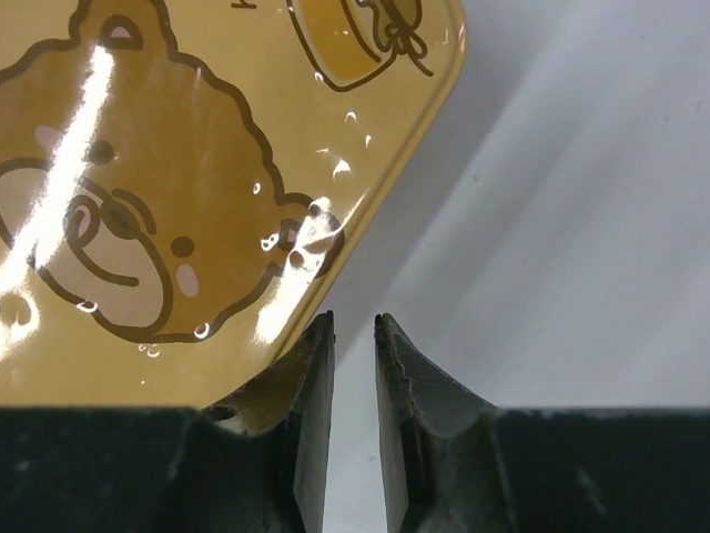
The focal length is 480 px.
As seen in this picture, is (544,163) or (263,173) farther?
(544,163)

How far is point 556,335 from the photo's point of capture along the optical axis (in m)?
0.183

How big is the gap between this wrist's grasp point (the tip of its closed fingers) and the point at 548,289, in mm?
80

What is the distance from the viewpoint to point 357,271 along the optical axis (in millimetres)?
180

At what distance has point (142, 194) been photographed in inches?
4.61

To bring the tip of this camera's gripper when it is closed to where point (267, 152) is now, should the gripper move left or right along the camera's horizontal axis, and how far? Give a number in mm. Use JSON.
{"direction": "left", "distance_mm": 20}

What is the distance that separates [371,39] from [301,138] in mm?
28

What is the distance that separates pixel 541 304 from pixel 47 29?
0.172 meters

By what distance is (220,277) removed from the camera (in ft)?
0.398

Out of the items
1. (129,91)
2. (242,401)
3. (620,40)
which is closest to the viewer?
(242,401)

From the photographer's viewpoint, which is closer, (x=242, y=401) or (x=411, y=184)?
(x=242, y=401)

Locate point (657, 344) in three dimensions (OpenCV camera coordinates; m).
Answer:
(0.117, 0.030, 0.183)

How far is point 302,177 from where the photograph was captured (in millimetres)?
116

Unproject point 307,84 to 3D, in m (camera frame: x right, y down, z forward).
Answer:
(-0.011, -0.042, 0.112)

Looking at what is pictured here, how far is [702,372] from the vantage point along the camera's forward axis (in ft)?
0.606

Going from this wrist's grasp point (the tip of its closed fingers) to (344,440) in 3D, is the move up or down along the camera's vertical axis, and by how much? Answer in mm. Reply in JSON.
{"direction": "down", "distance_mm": 54}

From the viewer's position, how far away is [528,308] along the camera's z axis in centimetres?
18.1

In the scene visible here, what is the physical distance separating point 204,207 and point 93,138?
0.100 feet

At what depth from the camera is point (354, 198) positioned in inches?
4.61

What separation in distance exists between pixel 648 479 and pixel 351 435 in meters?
0.174

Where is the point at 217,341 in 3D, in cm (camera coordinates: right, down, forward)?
(-3.6, 2.0, 12.5)

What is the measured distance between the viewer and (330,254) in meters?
0.120

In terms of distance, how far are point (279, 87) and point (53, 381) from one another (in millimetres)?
97

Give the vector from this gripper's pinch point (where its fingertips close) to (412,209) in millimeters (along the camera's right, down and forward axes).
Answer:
(21, -38, 25)

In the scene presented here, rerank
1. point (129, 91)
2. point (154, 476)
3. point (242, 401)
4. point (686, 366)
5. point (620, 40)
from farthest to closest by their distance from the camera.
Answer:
point (686, 366) > point (620, 40) > point (129, 91) > point (242, 401) > point (154, 476)

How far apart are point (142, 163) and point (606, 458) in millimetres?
114
